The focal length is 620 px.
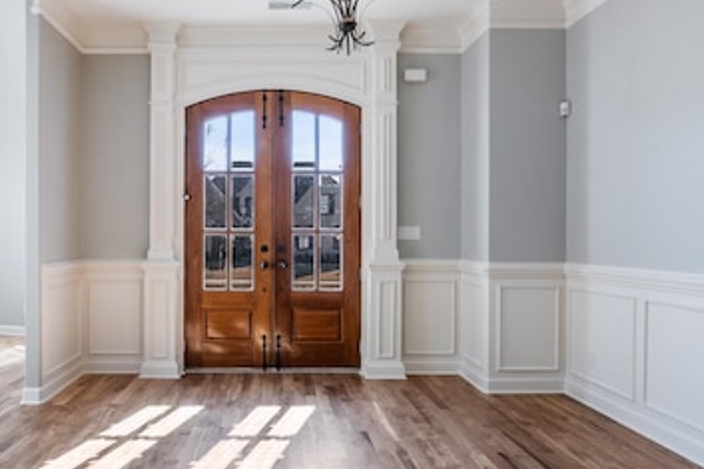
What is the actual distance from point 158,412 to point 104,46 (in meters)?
3.22

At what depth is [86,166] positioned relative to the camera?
5280 mm

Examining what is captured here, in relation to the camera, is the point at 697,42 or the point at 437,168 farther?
the point at 437,168

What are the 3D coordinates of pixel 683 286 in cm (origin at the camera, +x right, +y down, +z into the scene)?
(185, 29, 379)

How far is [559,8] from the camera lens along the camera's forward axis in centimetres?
510

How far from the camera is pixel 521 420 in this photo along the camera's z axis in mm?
4345

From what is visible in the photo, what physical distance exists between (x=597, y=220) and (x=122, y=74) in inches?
160

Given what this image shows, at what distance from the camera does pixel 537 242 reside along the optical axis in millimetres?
5143

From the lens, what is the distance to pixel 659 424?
398cm

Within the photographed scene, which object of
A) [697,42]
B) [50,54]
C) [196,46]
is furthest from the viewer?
[196,46]

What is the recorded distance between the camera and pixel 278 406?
14.7 ft

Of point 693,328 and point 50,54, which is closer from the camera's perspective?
point 693,328

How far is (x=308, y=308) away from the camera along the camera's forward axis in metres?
5.62

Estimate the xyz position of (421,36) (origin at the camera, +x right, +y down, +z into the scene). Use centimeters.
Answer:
(59, -175, 560)

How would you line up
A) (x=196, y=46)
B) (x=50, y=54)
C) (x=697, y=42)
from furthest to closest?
(x=196, y=46) → (x=50, y=54) → (x=697, y=42)

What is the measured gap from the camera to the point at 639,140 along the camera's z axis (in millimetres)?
4239

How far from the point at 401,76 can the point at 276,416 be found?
10.3ft

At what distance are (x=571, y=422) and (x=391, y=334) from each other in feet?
5.39

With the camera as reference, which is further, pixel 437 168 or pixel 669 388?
pixel 437 168

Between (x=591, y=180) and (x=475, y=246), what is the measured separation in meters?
1.04

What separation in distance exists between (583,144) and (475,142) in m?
0.84

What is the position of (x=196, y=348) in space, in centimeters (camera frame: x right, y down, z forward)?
(-143, 103, 550)

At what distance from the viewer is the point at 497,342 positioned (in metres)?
5.10
